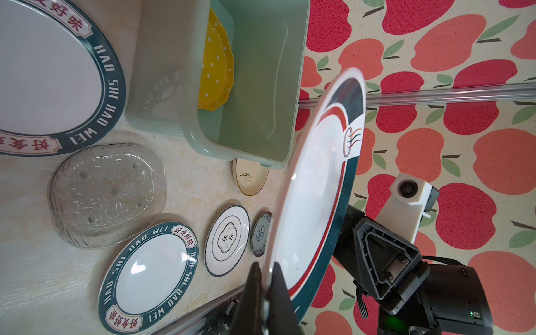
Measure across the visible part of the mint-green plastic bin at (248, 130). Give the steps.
Physical span ≈ 30.2 cm
Edges: (134, 62), (299, 85)
Apparent span = √((299 − 134)² + (85 − 62)²) = 167 px
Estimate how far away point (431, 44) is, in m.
0.506
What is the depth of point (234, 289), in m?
0.597
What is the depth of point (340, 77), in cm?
10.3
